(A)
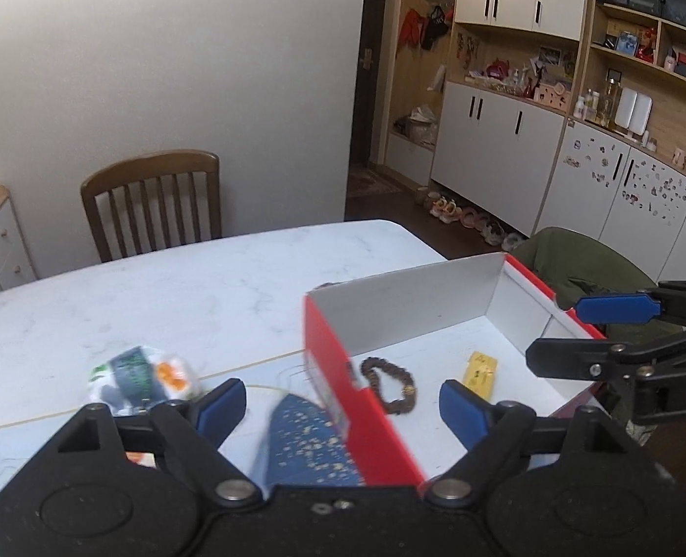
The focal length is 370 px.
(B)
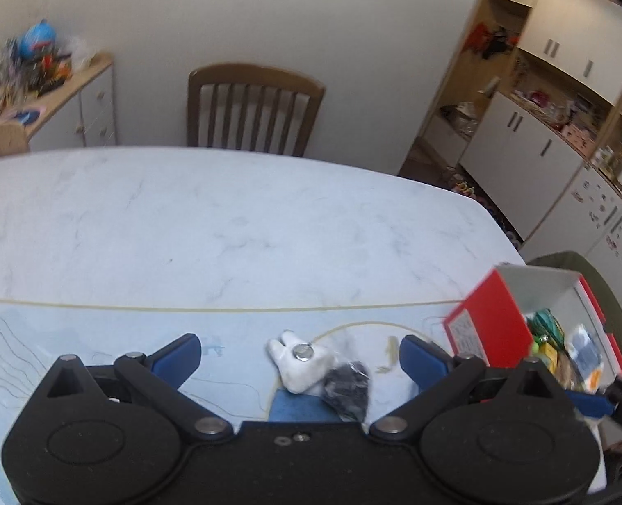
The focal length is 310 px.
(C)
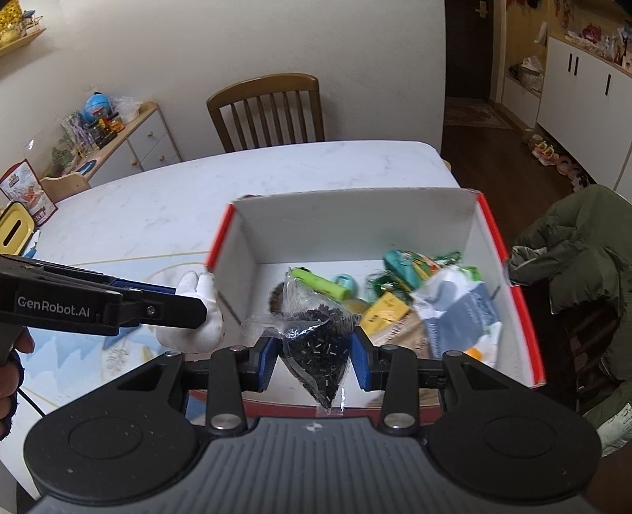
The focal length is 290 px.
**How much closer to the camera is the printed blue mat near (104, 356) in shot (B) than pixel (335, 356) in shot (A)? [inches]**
3.2in

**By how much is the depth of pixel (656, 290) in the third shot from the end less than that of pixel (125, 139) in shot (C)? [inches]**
29.0in

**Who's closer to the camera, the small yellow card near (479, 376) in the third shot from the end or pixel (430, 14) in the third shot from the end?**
the small yellow card near (479, 376) in the third shot from the end

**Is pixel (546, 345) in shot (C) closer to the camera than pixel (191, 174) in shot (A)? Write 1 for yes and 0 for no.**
1

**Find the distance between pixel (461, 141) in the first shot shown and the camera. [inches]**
91.4in

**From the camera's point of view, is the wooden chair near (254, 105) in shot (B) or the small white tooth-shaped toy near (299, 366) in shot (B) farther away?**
the wooden chair

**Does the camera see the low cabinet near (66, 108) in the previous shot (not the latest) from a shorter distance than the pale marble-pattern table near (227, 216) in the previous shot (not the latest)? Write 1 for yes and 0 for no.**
0

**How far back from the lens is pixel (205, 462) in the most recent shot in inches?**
1.7in

